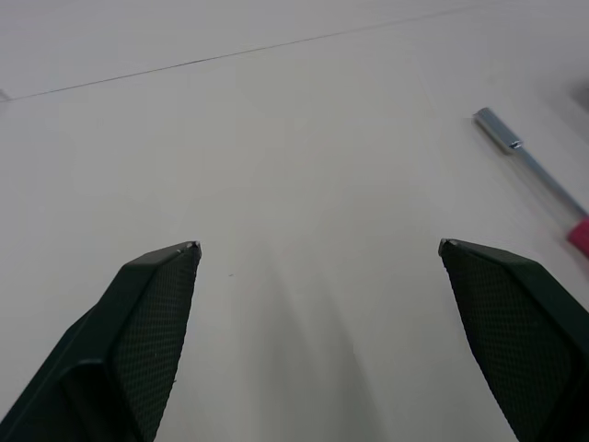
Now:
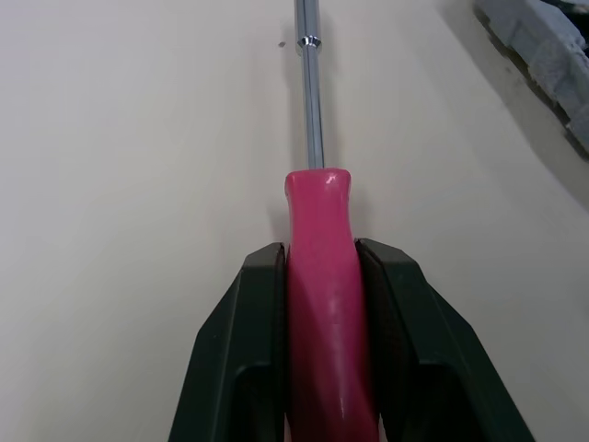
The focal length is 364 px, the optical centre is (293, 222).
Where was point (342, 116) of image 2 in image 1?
[552, 163]
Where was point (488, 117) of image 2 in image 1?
out of view
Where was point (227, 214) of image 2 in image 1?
[506, 223]
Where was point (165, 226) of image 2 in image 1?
[466, 232]
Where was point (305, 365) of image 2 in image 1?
out of view
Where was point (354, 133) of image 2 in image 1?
[565, 174]
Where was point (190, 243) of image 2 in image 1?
[490, 241]
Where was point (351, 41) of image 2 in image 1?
[533, 116]
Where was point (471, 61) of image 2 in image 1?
out of view
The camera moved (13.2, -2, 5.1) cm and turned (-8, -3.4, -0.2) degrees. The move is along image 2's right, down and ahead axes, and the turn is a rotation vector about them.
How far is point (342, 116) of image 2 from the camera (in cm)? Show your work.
Match in image 1: (552, 163)
Lens distortion: small
Corrected for the turn = (552, 163) rotated by (8, 3.4, 0.2) degrees = (596, 106)
Parallax in x = 596 − 342 = 254 px
Pixels from centre = 596 − 293 = 303 px
Depth = (focal length × move right − pixels from centre × move ahead) ÷ parallax = (364 × 13.2 − 303 × 5.1) ÷ 254 = (4804.8 − 1545.3) ÷ 254 = 3259.5 ÷ 254 = 12.8 cm
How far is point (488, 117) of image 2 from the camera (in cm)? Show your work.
Match in image 1: out of view, so can't triangulate
Depth by eye ≈ 12.3 cm
